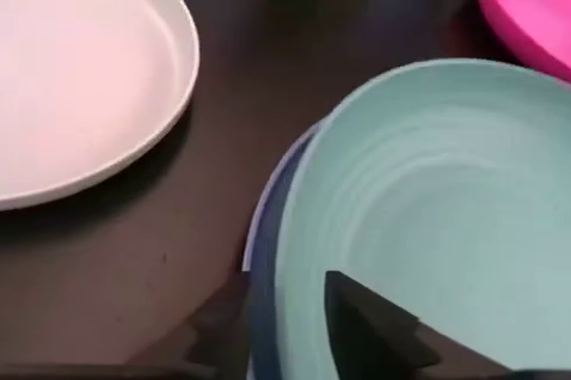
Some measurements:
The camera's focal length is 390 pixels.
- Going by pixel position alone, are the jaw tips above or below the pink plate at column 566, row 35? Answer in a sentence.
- The jaw tips appear below the pink plate at column 566, row 35 in the picture.
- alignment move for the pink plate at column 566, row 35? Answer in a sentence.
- Move 273 mm right and 94 mm up to align with the pink plate at column 566, row 35.
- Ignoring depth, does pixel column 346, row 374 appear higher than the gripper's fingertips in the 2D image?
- No.
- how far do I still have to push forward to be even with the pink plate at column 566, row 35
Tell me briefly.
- 285 mm forward.
